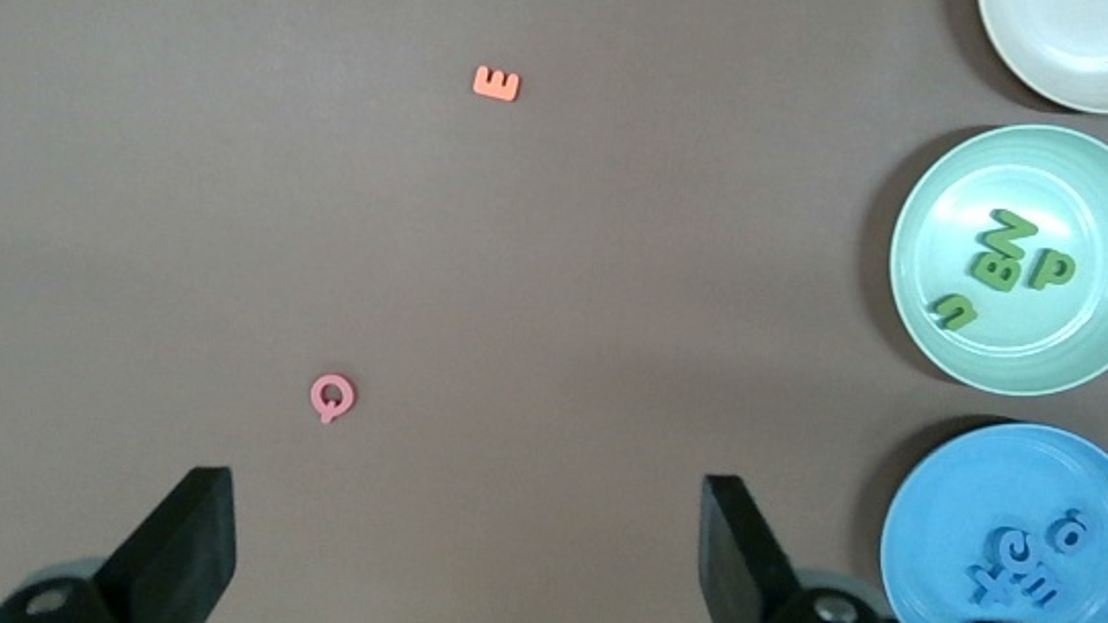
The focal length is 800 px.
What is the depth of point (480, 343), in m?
0.611
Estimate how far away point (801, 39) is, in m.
0.591
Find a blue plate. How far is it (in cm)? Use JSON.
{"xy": [1014, 525], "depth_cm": 59.8}
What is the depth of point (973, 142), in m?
0.564
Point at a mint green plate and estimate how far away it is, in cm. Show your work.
Location: (1037, 324)
Opposite edges: (1029, 126), (1029, 394)
Size in the image = 394 − 126 = 268 px
Physical size ≈ 19.8 cm
Depth = focal length × physical size ÷ size in the image = 800 × 19.8 ÷ 268 = 59.1 cm
